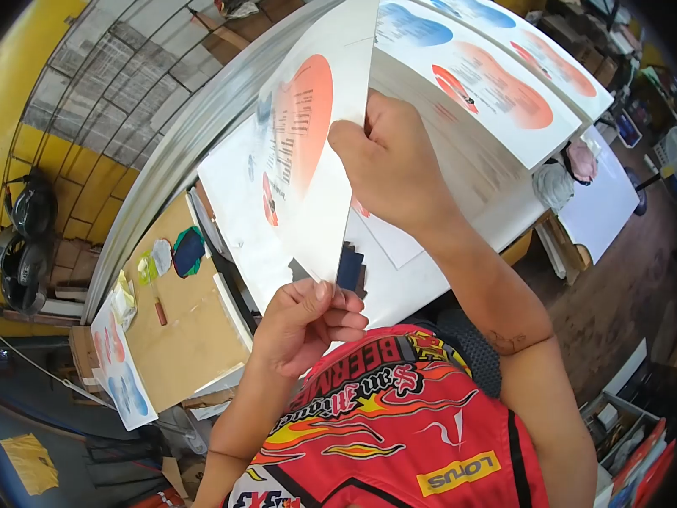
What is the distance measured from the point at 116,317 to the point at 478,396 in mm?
1429

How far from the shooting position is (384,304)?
0.60m

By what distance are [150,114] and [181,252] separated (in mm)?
546

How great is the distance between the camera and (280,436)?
0.23 metres

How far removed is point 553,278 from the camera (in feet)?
3.49

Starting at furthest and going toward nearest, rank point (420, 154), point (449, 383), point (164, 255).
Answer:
point (164, 255), point (449, 383), point (420, 154)

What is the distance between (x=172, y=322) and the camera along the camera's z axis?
815 millimetres

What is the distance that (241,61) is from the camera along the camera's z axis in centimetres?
59.4

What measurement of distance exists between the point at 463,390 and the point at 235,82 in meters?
0.95

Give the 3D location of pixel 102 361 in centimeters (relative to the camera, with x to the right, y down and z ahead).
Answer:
(-134.5, 59.4, 91.2)

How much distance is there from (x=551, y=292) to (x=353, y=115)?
147.1 cm

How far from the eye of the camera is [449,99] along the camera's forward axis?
0.42 m

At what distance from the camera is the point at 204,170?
812 millimetres

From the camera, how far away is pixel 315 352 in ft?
0.85

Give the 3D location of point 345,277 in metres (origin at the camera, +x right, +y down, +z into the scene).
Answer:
(0.016, 0.057, 0.619)

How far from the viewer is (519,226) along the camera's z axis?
0.55 meters

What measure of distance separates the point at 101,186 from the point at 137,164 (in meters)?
0.21

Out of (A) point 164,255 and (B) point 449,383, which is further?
(A) point 164,255

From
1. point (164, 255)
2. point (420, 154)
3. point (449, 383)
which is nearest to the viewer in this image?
point (420, 154)

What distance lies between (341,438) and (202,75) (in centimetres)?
100.5

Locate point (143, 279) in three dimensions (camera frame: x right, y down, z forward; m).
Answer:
(-0.825, 0.099, 0.869)

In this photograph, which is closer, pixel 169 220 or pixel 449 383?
pixel 449 383
